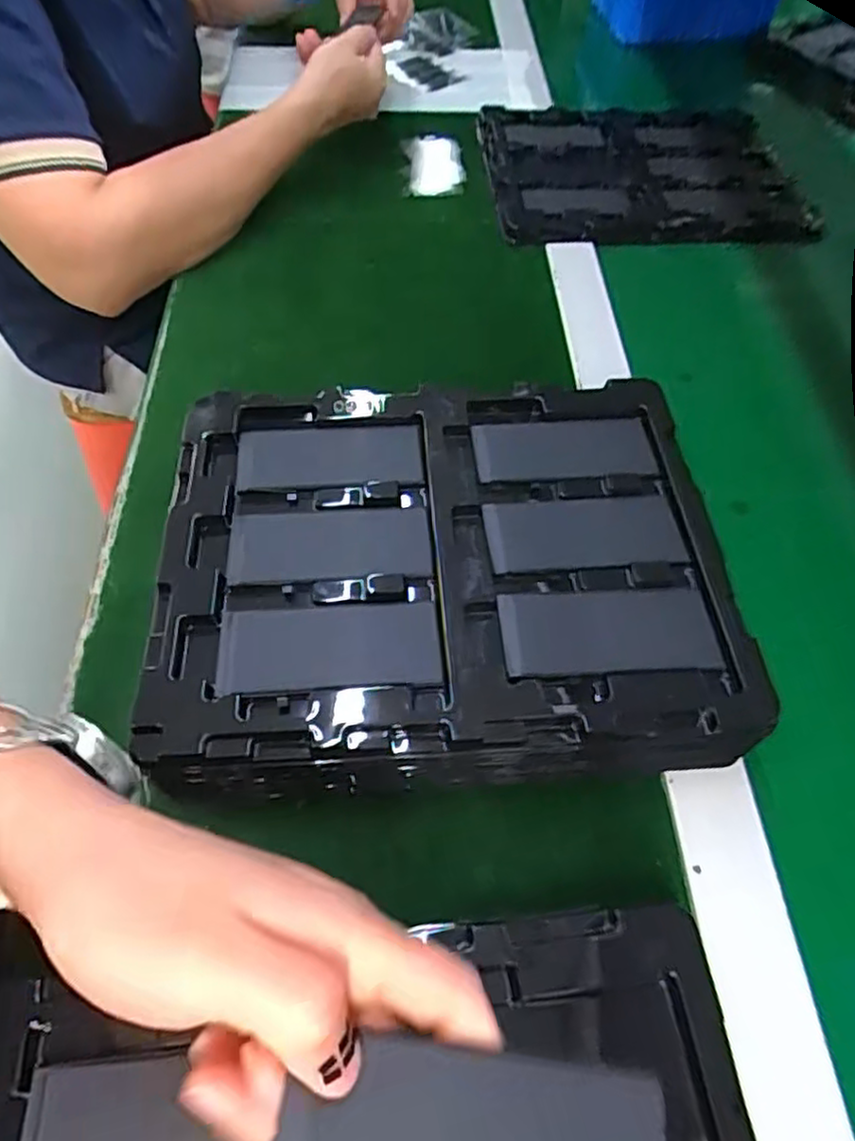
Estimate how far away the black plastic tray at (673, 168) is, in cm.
64.2
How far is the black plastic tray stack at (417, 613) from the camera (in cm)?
36.9
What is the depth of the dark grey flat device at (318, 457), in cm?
38.5
